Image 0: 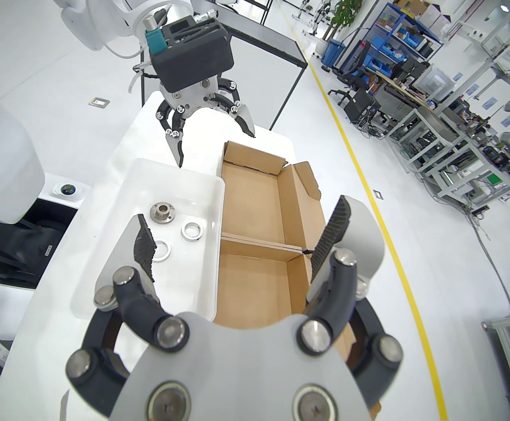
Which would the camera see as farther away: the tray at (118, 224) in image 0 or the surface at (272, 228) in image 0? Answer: surface at (272, 228) in image 0
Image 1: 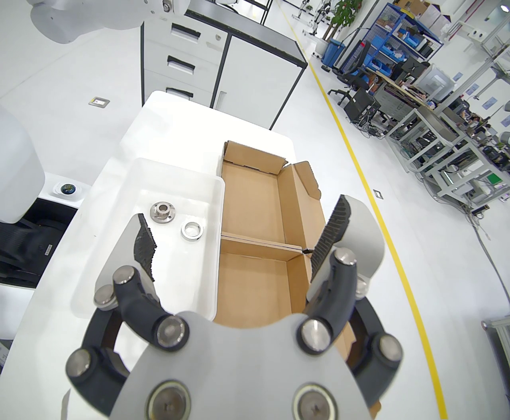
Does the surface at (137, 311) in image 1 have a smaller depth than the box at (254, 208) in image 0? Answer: Yes
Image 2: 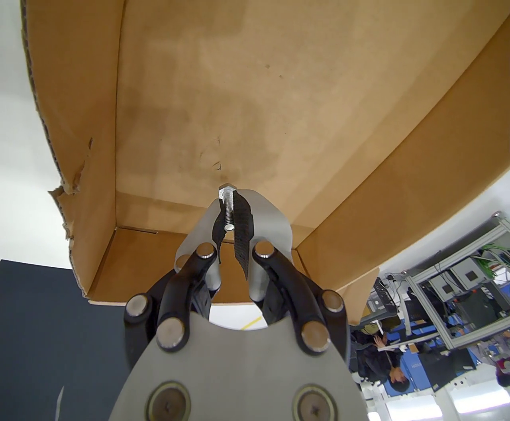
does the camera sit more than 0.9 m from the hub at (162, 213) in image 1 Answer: No
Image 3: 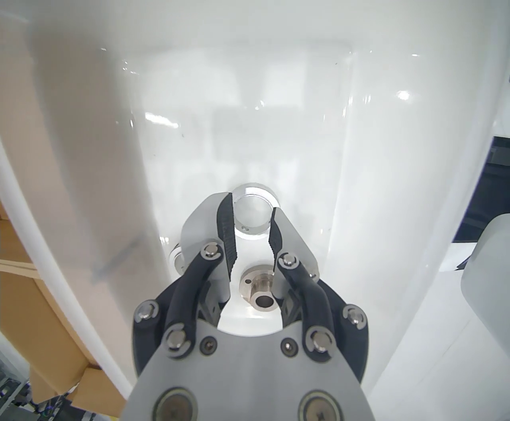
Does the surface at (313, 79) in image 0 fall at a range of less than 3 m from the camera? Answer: No
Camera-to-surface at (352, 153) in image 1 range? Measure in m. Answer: 2.6
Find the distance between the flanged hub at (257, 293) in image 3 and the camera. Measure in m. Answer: 0.2
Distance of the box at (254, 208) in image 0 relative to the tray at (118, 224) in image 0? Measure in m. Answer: 0.3
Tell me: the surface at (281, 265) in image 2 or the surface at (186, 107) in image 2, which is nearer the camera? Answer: surface at (281, 265) in image 2
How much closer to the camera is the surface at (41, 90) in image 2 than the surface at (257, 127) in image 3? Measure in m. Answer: 0.1
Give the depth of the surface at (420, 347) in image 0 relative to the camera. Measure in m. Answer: 1.3
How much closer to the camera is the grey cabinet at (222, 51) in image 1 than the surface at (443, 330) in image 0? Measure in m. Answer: 0.6
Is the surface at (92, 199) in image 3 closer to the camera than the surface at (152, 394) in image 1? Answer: No
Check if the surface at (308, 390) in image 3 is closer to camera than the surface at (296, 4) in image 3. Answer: Yes
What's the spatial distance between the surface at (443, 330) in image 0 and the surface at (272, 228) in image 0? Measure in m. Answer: 2.1
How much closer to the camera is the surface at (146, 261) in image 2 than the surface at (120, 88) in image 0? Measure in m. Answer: 1.5
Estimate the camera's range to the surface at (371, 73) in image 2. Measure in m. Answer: 0.1
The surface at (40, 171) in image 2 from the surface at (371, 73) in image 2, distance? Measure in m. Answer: 0.2
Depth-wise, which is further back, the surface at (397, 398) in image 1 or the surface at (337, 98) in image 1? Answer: surface at (337, 98) in image 1
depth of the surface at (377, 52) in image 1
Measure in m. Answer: 4.0
